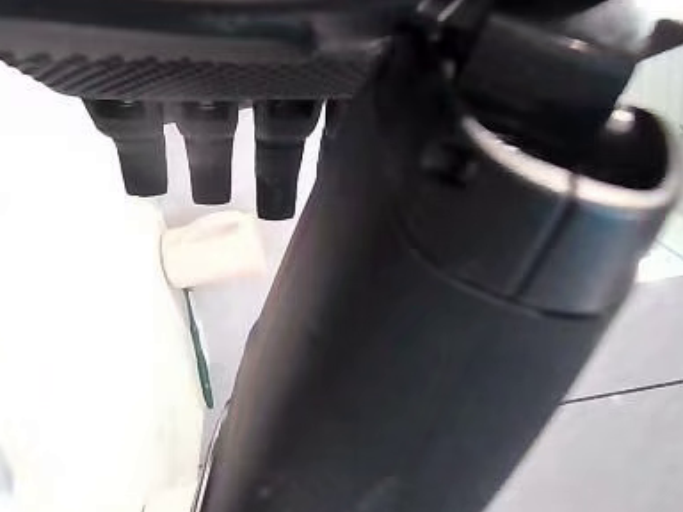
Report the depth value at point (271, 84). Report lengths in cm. 7.4 cm.
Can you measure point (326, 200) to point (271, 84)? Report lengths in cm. 2.1 cm.
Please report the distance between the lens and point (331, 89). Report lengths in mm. 78 mm.
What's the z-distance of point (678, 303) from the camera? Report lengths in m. 0.770 m.
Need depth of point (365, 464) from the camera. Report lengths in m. 0.075 m.
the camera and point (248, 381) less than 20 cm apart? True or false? True.
